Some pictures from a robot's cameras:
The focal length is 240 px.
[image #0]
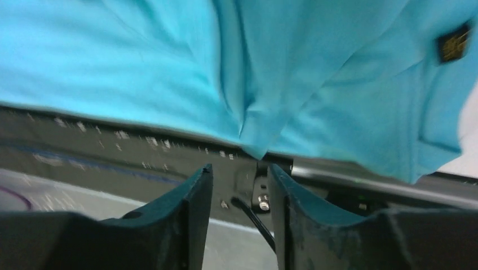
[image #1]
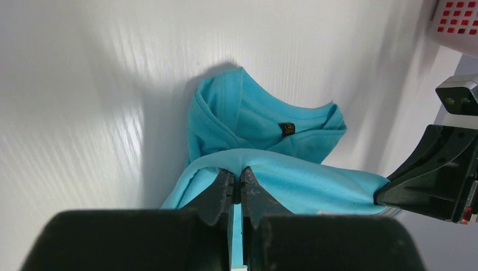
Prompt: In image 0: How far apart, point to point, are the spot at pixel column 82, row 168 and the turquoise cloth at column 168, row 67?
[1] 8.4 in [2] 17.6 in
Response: [1] 8.4 in

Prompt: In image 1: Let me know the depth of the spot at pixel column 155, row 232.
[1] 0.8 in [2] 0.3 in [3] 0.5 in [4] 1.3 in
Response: [4] 1.3 in

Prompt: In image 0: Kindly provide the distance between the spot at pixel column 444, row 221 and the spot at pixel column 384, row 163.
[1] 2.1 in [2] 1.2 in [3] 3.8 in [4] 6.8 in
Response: [4] 6.8 in

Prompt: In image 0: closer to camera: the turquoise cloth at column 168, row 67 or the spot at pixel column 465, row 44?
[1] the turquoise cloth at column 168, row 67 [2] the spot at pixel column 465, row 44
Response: [2] the spot at pixel column 465, row 44

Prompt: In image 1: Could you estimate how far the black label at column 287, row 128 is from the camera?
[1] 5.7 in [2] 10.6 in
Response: [2] 10.6 in

